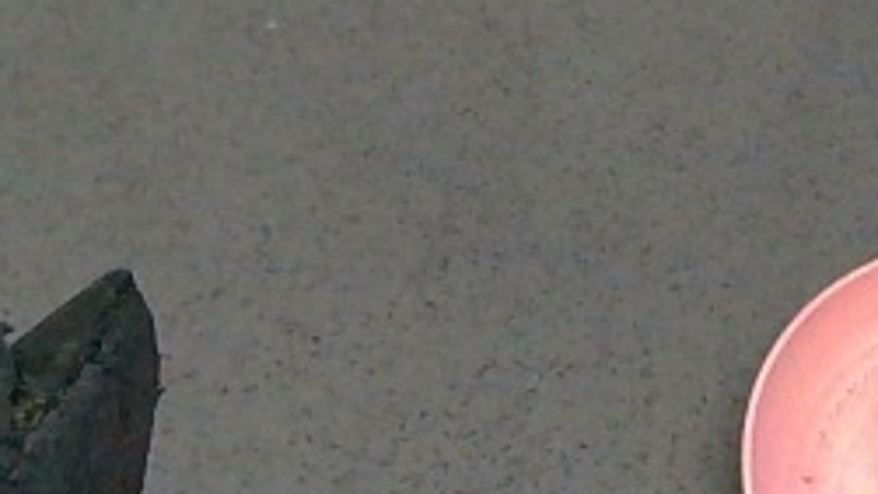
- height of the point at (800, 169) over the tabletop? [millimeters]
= 0
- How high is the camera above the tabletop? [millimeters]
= 352
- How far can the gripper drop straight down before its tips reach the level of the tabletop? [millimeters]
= 281
